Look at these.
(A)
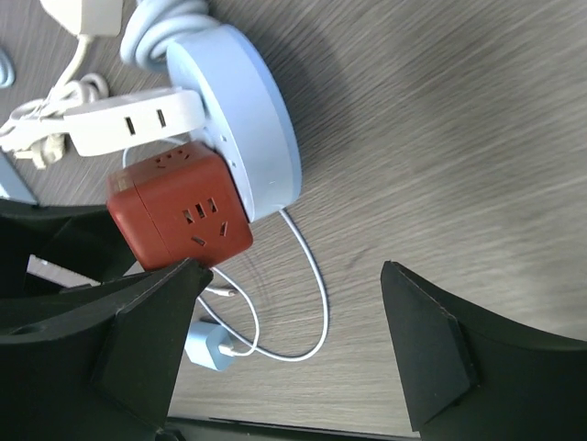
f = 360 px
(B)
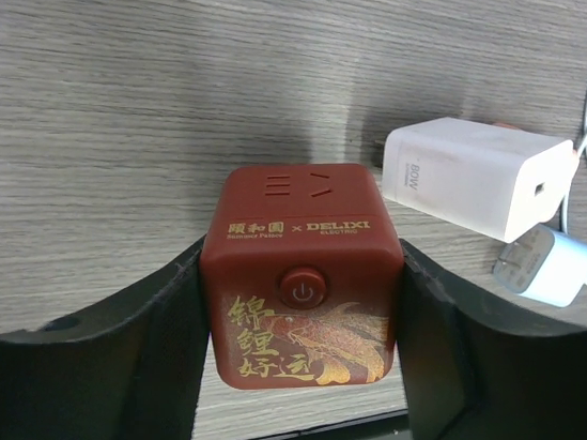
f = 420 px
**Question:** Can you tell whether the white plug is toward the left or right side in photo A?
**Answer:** left

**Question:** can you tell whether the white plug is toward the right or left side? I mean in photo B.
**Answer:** right

